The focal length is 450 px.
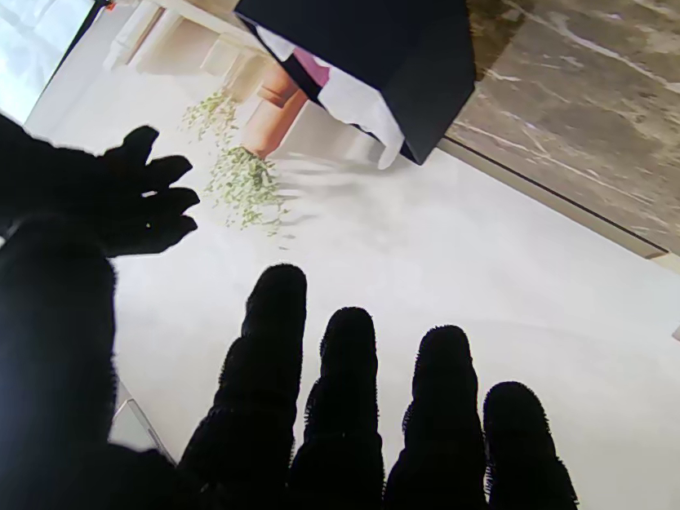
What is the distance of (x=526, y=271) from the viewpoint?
1.847 ft

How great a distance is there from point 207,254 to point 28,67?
1394 mm

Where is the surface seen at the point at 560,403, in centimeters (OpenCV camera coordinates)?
(24.8, 16.9, 51.7)

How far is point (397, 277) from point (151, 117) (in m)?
0.601

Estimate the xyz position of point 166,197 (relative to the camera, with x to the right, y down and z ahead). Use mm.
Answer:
(-128, -42, 320)

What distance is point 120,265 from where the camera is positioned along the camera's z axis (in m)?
0.836

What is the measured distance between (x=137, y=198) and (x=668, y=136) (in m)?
0.331

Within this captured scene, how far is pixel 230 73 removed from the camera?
0.808 m

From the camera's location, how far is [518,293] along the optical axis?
0.562 m

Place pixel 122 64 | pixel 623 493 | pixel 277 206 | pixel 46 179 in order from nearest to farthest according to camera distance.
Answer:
pixel 46 179 < pixel 623 493 < pixel 277 206 < pixel 122 64

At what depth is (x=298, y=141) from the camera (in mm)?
721

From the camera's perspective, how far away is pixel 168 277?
0.785 meters

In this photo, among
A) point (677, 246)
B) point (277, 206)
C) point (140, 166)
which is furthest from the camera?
point (277, 206)

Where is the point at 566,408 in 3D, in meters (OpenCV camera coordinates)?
(0.253, 0.174, 0.514)

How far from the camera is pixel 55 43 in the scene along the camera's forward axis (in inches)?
60.57

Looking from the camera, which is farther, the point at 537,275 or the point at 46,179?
the point at 537,275

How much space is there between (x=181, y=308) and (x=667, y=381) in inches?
26.80

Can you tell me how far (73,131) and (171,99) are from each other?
29.6cm

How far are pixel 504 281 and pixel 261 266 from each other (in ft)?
1.187

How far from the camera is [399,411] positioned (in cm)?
58.2

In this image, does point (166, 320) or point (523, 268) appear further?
point (166, 320)

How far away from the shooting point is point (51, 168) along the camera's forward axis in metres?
0.264

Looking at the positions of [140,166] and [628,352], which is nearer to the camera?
[140,166]
